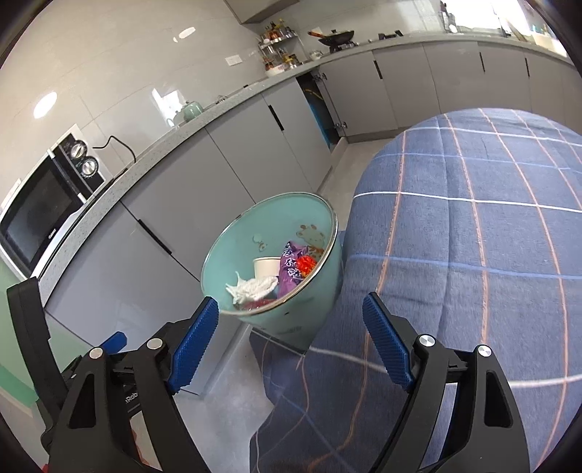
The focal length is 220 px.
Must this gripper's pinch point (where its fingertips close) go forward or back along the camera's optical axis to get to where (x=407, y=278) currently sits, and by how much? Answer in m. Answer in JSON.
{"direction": "forward", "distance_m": 0.027}

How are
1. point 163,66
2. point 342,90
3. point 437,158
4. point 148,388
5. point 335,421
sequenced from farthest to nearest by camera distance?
point 342,90
point 163,66
point 437,158
point 335,421
point 148,388

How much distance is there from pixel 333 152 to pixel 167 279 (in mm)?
1403

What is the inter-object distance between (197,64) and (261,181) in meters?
1.113

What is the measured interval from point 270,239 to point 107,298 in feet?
1.617

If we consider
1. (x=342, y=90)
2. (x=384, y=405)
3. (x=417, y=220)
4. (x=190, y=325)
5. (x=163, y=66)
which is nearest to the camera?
(x=190, y=325)

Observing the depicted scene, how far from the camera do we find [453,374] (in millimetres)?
53

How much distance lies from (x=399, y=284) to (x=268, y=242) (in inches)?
11.84

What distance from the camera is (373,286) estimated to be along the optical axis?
0.166 metres

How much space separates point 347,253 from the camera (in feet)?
0.714

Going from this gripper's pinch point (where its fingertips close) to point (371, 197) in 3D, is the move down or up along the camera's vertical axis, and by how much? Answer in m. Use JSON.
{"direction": "up", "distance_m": 0.083}

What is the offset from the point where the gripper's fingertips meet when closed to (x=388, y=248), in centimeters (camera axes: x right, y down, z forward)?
(8.7, -2.8, 5.5)

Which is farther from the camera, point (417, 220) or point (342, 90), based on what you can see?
point (342, 90)

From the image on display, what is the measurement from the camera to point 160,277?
601 millimetres

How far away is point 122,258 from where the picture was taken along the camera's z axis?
0.500 meters

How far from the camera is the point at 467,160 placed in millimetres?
213

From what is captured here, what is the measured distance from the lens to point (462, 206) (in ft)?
0.586

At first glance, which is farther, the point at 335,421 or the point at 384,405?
the point at 335,421

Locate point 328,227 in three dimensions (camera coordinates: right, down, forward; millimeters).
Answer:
(64, -19, 352)

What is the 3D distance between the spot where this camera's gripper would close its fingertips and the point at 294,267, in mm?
183

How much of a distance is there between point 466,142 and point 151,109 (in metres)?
1.410

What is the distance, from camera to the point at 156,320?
1.916ft

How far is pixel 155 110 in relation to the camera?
0.978m

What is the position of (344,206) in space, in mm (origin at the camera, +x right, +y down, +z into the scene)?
(316, -182, 1227)

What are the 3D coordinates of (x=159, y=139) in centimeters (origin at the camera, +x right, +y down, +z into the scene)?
(-73.2, -56.6, 104.3)

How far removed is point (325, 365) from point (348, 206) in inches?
43.87

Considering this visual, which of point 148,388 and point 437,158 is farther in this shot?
point 437,158
